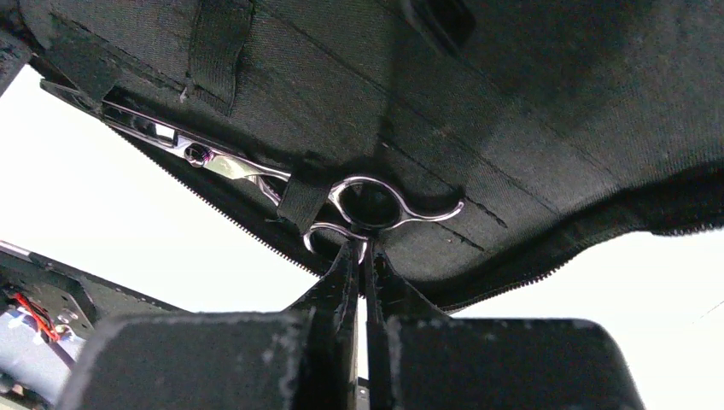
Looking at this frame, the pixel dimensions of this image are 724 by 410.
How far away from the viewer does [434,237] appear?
0.453ft

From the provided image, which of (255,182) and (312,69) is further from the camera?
(255,182)

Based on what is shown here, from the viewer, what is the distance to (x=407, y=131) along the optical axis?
11.2 cm

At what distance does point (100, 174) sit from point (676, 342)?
269 mm

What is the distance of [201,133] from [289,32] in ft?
0.183

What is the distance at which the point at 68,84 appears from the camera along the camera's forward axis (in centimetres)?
14.2

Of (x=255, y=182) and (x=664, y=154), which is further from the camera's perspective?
(x=255, y=182)

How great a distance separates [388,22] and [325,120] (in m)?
0.036

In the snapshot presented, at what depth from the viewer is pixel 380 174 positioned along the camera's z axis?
0.126m

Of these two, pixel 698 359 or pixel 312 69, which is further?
pixel 698 359

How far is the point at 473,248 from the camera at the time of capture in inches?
5.36

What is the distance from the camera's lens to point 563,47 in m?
0.087

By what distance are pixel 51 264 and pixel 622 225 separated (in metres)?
0.359

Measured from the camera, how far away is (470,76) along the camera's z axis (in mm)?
97

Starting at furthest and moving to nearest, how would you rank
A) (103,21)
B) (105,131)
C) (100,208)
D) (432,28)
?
(100,208) → (105,131) → (103,21) → (432,28)

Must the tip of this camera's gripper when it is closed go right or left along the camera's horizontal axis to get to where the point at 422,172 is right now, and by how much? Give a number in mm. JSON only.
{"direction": "right", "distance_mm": 19}

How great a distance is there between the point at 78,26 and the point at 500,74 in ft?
0.468

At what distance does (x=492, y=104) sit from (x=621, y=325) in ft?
0.350

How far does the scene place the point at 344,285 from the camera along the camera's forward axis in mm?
95

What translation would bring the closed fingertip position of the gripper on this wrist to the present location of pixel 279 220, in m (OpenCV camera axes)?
(-0.036, -0.011, 0.007)

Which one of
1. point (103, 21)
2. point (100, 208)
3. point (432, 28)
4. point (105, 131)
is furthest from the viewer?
point (100, 208)

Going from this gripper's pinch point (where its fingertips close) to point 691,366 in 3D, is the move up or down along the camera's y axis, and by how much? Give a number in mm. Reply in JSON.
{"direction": "down", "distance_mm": 45}

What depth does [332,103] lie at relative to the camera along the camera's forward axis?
11.3 centimetres

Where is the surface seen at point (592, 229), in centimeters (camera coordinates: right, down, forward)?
(7.2, 0.7, 11.5)

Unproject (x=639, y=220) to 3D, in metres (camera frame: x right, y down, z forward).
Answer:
(0.081, 0.004, 0.108)

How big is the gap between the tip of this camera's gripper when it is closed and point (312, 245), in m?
0.022

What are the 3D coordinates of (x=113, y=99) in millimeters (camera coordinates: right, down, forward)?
(-96, -41, 139)
